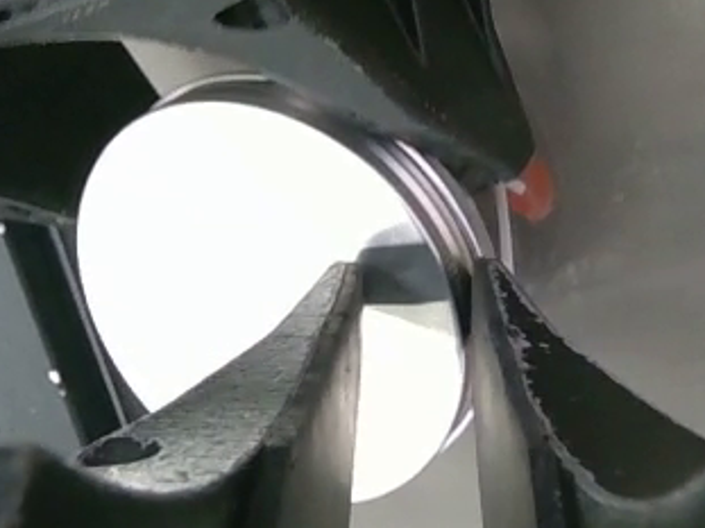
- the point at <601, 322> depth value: 8.2 inches
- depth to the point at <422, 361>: 6.0 inches
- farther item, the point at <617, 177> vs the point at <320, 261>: The point at <617, 177>
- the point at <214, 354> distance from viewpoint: 6.9 inches
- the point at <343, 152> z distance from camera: 5.6 inches
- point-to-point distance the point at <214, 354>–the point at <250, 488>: 4.3 inches
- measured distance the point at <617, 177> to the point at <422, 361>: 2.8 inches
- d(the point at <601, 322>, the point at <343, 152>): 3.8 inches
